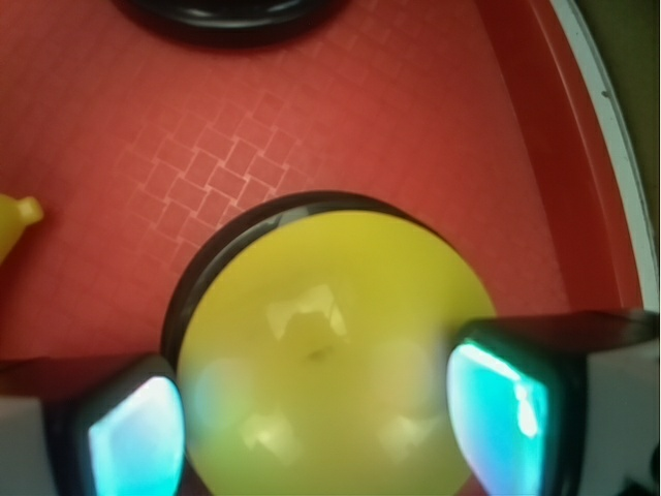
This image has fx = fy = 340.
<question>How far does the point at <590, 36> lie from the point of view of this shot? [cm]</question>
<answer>12.6</answer>
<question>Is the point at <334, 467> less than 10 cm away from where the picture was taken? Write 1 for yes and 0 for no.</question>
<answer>1</answer>
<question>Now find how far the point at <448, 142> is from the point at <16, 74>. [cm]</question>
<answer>13.2</answer>
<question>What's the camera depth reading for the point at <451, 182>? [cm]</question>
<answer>10.7</answer>
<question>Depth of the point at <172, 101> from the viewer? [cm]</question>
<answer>9.5</answer>
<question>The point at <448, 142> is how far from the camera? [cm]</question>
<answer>10.7</answer>
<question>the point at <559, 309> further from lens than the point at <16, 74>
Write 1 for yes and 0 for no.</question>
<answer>1</answer>
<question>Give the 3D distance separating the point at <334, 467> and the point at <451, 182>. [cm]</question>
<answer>8.7</answer>
